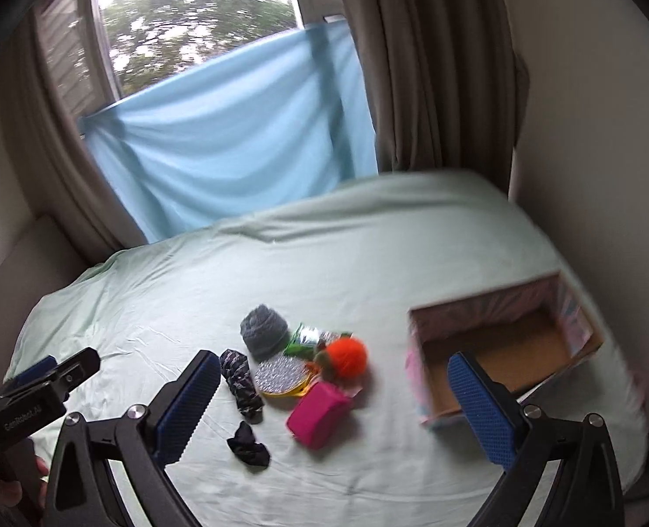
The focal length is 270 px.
Point <401, 63> closer than point <141, 197>?
Yes
Point <157, 318> closer than point <390, 410>?
No
Point <144, 394> closer than point <445, 207>?
Yes
What's the distance from my viewpoint to point <300, 288> in millimeters?
I'd estimate 600 millimetres.
How far from point <300, 288> is point <390, 410> in millimeters?
About 332 millimetres apart.
